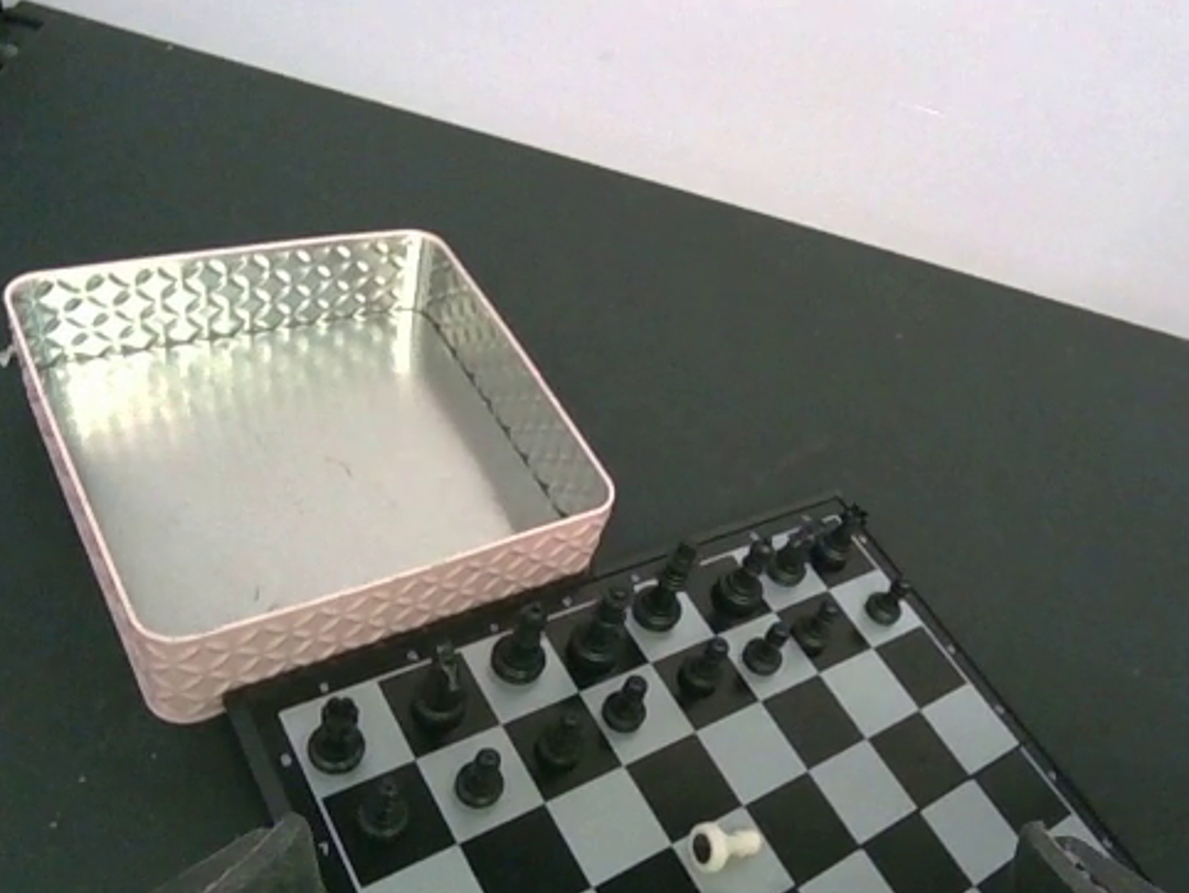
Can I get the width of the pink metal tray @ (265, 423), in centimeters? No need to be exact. About 18cm, judging by the image.
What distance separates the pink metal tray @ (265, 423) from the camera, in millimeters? Roughly 396mm.
